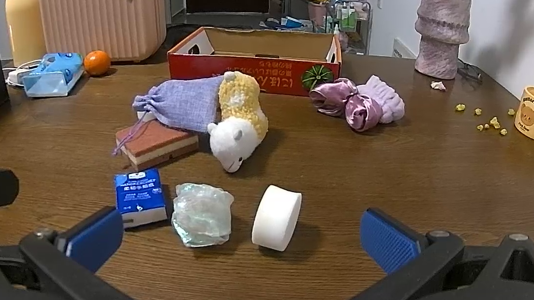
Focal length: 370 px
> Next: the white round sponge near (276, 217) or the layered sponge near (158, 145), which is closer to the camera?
white round sponge
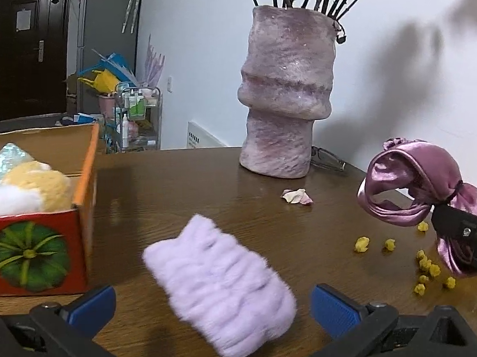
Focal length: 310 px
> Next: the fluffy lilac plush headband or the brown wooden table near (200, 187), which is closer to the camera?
fluffy lilac plush headband
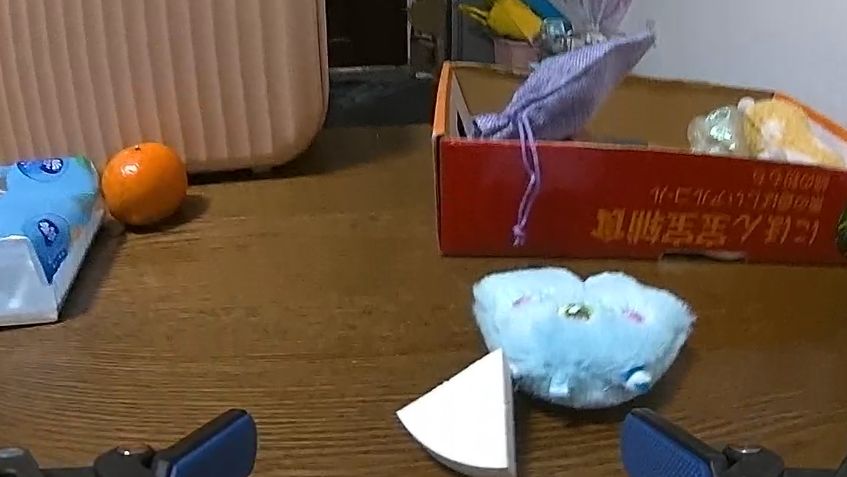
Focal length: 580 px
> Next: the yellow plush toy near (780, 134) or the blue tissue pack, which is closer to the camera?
blue tissue pack
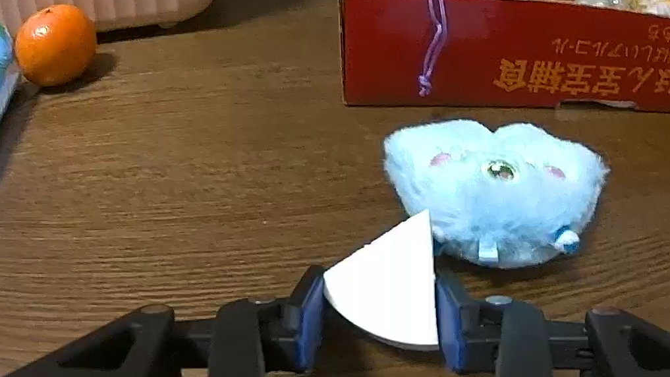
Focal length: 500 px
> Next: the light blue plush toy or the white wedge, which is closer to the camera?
white wedge
